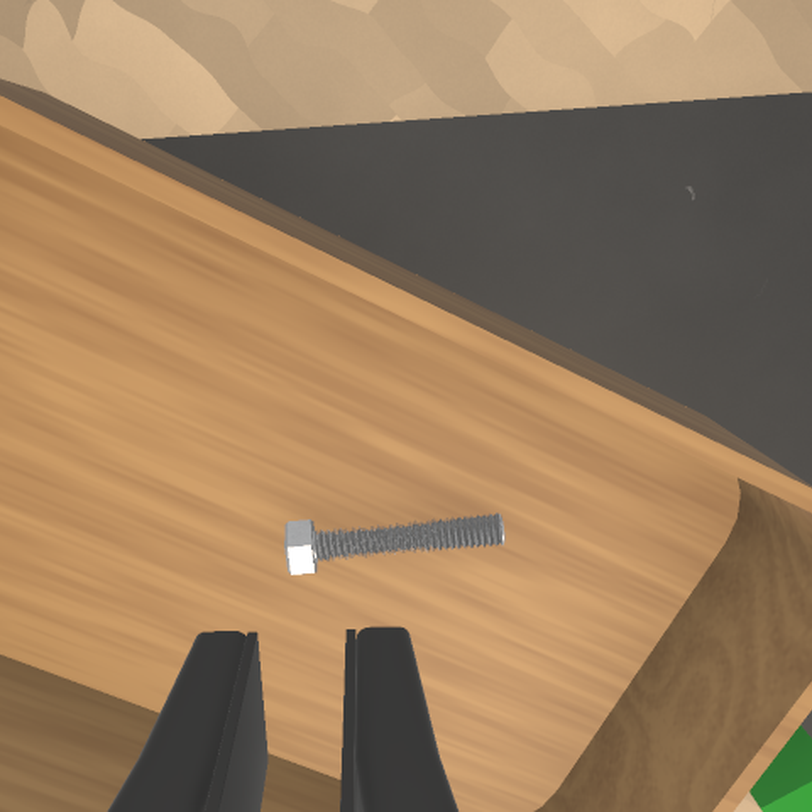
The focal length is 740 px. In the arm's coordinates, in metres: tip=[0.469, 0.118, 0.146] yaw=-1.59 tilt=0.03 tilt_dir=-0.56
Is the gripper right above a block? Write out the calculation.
Block: at (802, 780)
Where the gripper would land: (328, 428)
Error right in the image ≈ 0.146 m
Error up in the image ≈ -0.114 m
Image right, in the arm's axes = (cos(yaw), sin(yaw)) = (cos(-1.59), sin(-1.59)) = (-0.019, -1.000)
Image up, in the arm's axes = (-sin(yaw), cos(yaw)) = (1.000, -0.019)
Move = error right × image right + error up × image up = 0.146 × (-0.019, -1.000) + (-0.114) × (1.000, -0.019) = (-0.117, -0.144) m
Goal = tip + move = (0.469, 0.118) + (-0.117, -0.144) = (0.352, -0.026) m
Length of the move = √((-0.117)² + (-0.144)²) = 0.186 m
Lined up (within 0.02 m)? 0.186 ≥ 0.02, so no
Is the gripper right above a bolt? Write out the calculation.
Bolt: at (388, 537)
Where the gripper would land: (328, 428)
Error right in the image ≈ 0.017 m
Error up in the image ≈ -0.032 m
Image right, in the arm's axes = (cos(yaw), sin(yaw)) = (cos(-1.59), sin(-1.59)) = (-0.019, -1.000)
Image up, in the arm's axes = (-sin(yaw), cos(yaw)) = (1.000, -0.019)
Move = error right × image right + error up × image up = 0.017 × (-0.019, -1.000) + (-0.032) × (1.000, -0.019) = (-0.032, -0.016) m
Goal = tip + move = (0.469, 0.118) + (-0.032, -0.016) = (0.437, 0.102) m
Length of the move = √((-0.032)² + (-0.016)²) = 0.036 m
Lined up (within 0.02 m)? 0.036 ≥ 0.02, so no
